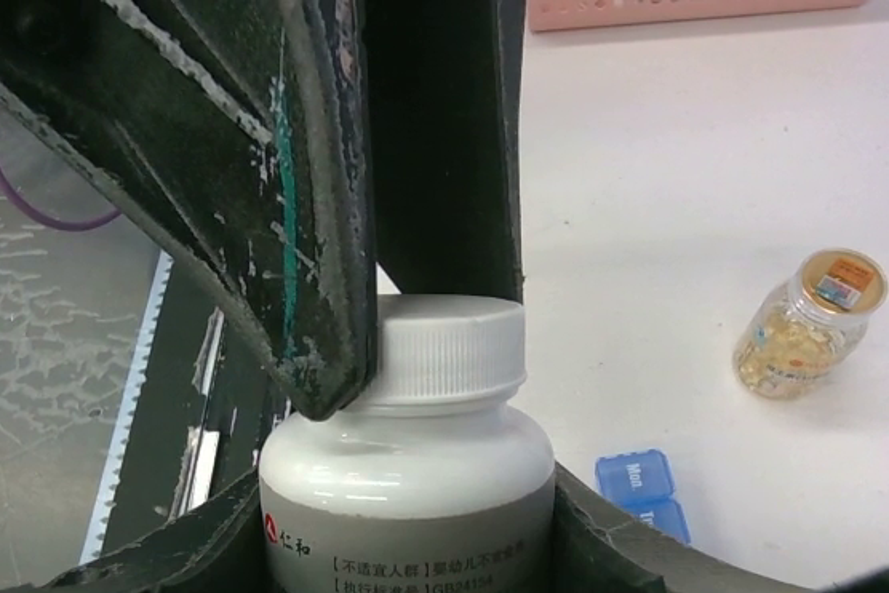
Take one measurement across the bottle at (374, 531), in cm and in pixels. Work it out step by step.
Real span ≈ 4.5 cm
Edges: (266, 531), (549, 531)
Span in pixels = 549 - 266 = 283 px
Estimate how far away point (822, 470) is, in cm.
35.4
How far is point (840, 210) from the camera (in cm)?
42.2
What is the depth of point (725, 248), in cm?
42.3
